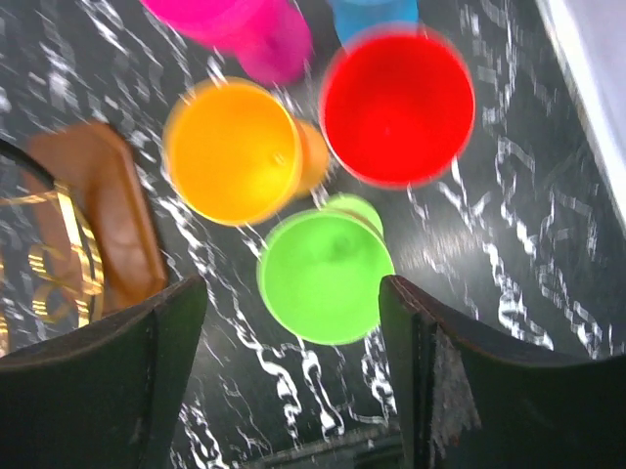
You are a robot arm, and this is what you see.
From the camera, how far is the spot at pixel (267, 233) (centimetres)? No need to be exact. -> 41 centimetres
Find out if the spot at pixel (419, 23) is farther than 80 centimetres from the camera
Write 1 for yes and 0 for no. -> 0
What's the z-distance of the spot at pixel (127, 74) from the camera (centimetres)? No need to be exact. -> 40 centimetres
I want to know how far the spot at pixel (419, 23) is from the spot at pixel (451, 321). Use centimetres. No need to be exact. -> 34 centimetres
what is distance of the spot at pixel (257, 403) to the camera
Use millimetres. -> 449 millimetres
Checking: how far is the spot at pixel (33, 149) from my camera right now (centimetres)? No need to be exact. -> 42 centimetres
